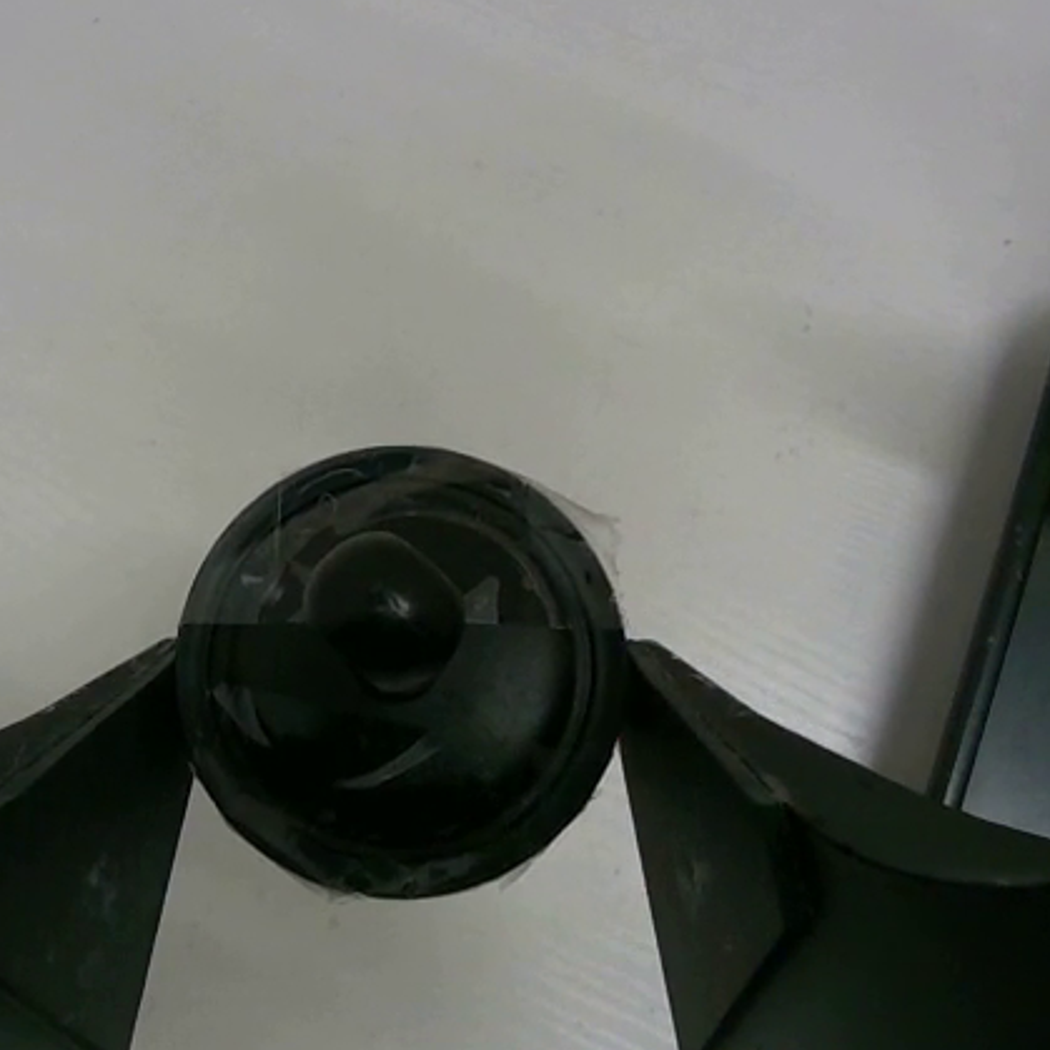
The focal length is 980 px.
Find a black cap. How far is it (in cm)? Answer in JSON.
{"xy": [402, 630], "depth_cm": 9.8}
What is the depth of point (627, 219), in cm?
27.3
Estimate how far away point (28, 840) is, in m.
0.086
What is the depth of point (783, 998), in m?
0.077
